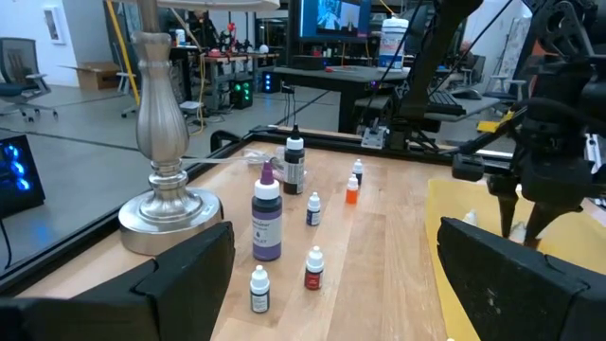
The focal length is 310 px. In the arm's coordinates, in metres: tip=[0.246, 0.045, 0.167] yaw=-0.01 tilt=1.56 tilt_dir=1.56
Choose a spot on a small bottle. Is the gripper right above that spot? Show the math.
Small bottle: pixel (259, 278)
Where the gripper would land: below the picture
Offset right in the picture: about -0.044 m
Offset up in the picture: about 0.134 m
Picture right, in the arm's axes = (cos(yaw), sin(yaw)) = (cos(-0.01), sin(-0.01)) = (1.000, -0.010)
Picture up, in the arm's axes = (-sin(yaw), cos(yaw)) = (0.010, 1.000)
Move = offset right * picture right + offset up * picture up = -0.044 * (1.000, -0.010) + 0.134 * (0.010, 1.000) = (-0.043, 0.134) m
New position = tip + move = (0.246, 0.045) + (-0.043, 0.134) = (0.203, 0.179) m
Distance to move = sqrt((-0.043)^2 + 0.134^2) = 0.141 m
Lined up (within 0.02 m)? 0.141 >= 0.02, so no
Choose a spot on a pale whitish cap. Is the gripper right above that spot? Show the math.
Pale whitish cap: pixel (352, 185)
Where the gripper would land: below the picture
Offset right in the picture: about 0.075 m
Offset up in the picture: about 0.373 m
Picture right, in the arm's axes = (cos(yaw), sin(yaw)) = (cos(-0.01), sin(-0.01)) = (1.000, -0.010)
Picture up, in the arm's axes = (-sin(yaw), cos(yaw)) = (0.010, 1.000)
Move = offset right * picture right + offset up * picture up = 0.075 * (1.000, -0.010) + 0.373 * (0.010, 1.000) = (0.079, 0.372) m
New position = tip + move = (0.246, 0.045) + (0.079, 0.372) = (0.325, 0.417) m
Distance to move = sqrt(0.079^2 + 0.372^2) = 0.380 m
Lined up (within 0.02 m)? 0.380 >= 0.02, so no
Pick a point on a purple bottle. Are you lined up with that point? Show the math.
Purple bottle: pixel (266, 199)
Where the gripper would land: below the picture
Offset right in the picture: about -0.047 m
Offset up in the picture: about 0.204 m
Picture right, in the arm's axes = (cos(yaw), sin(yaw)) = (cos(-0.01), sin(-0.01)) = (1.000, -0.010)
Picture up, in the arm's axes = (-sin(yaw), cos(yaw)) = (0.010, 1.000)
Move = offset right * picture right + offset up * picture up = -0.047 * (1.000, -0.010) + 0.204 * (0.010, 1.000) = (-0.045, 0.204) m
New position = tip + move = (0.246, 0.045) + (-0.045, 0.204) = (0.201, 0.249) m
Distance to move = sqrt((-0.045)^2 + 0.204^2) = 0.209 m
Lined up (within 0.02 m)? 0.209 >= 0.02, so no
